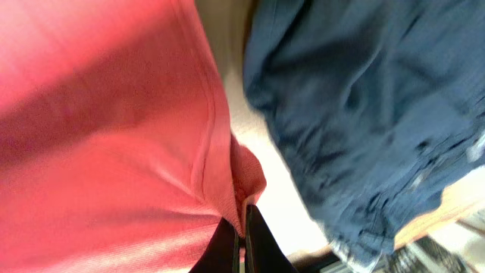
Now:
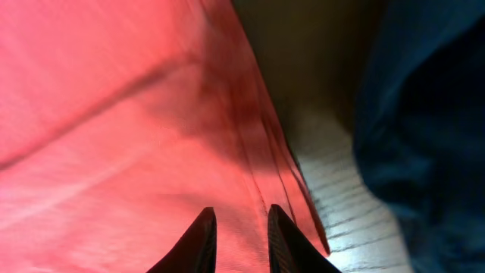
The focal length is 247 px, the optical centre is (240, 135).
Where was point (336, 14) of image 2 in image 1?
[231, 37]
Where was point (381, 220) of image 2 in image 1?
[261, 126]
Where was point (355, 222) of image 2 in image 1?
[250, 129]
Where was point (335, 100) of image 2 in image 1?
[235, 75]
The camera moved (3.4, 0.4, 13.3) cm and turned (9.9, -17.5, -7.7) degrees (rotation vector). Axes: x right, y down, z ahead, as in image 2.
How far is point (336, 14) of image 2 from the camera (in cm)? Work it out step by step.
Match in image 1: (231, 37)
Lens distortion: small
With the camera's turn undone = (231, 37) rotated by (-9.9, 17.5, 7.7) degrees = (317, 86)
Shift in y = 86 − 14 = 72 px
Pixels from centre = 86 − 135 = -49 px
Depth = (focal length × move down − pixels from centre × move ahead) ÷ shift = (247 × 0.4 − (-49) × 13.3) ÷ 72 = (98.8 − (-651.7)) ÷ 72 = 750.5 ÷ 72 = 10.4 cm
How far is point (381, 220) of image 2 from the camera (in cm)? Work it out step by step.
Match in image 1: (261, 126)
Lens distortion: small
With the camera's turn undone = (261, 126) rotated by (-9.9, 17.5, 7.7) degrees = (340, 179)
Shift in x = 340 − 381 = -41 px
Pixels from centre = 340 − 240 = 100 px
Depth = (focal length × move right − pixels from centre × move ahead) ÷ shift = (247 × 3.4 − 100 × 13.3) ÷ (-41) = (839.8 − 1330) ÷ (-41) = -490.2 ÷ (-41) = 12.0 cm
